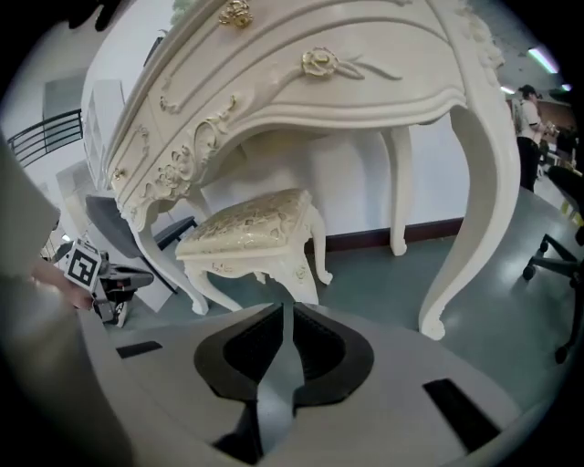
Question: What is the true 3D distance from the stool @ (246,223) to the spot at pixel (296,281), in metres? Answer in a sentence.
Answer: The distance from the stool @ (246,223) to the spot at pixel (296,281) is 0.135 metres.

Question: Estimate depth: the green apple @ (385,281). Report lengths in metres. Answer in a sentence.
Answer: This photo doesn't show any green apple.

